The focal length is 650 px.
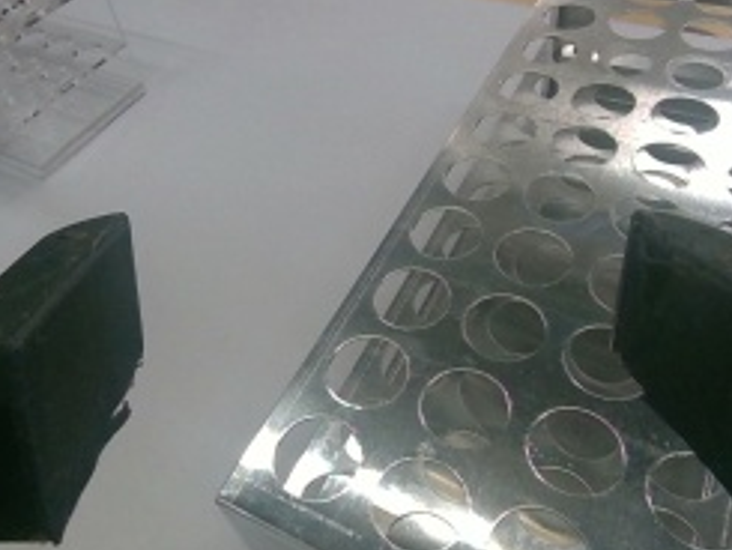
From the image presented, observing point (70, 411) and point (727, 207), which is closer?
point (70, 411)

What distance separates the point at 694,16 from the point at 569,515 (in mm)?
187

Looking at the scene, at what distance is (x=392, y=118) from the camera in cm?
32.8

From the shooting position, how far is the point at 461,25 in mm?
377

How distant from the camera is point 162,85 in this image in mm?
367

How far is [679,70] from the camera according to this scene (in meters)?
0.211

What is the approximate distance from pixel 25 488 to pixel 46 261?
28mm

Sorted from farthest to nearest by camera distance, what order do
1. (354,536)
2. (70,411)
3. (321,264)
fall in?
(321,264), (354,536), (70,411)

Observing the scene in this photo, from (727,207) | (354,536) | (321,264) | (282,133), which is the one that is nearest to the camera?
(354,536)

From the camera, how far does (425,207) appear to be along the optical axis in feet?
0.598

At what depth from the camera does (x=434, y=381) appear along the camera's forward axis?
147mm

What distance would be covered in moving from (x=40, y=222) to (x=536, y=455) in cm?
26.1

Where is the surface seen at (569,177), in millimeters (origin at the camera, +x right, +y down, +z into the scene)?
(56, -27, 184)

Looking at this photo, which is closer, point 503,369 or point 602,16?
point 503,369

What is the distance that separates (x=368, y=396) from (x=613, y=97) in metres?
0.127

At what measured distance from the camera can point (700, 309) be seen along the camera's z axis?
8.2cm

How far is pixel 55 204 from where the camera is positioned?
31.0 cm

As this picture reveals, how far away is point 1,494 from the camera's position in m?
0.068

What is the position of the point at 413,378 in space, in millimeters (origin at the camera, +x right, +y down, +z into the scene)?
(11, 23, 148)

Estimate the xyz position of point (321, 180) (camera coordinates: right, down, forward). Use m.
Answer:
(-0.021, -0.044, 0.303)

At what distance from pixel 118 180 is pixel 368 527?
0.245 m

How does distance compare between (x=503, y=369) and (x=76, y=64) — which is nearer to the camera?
(x=503, y=369)

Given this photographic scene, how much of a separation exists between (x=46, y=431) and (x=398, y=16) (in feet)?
1.206
